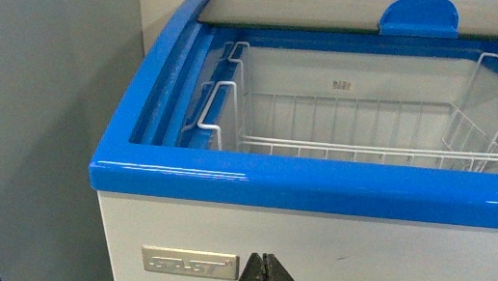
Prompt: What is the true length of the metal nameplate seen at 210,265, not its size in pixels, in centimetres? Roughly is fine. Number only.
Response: 7

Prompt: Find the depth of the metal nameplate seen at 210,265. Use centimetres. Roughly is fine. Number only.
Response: 29

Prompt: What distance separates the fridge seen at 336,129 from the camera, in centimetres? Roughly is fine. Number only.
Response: 77

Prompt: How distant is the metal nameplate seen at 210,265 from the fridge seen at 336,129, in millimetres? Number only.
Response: 567

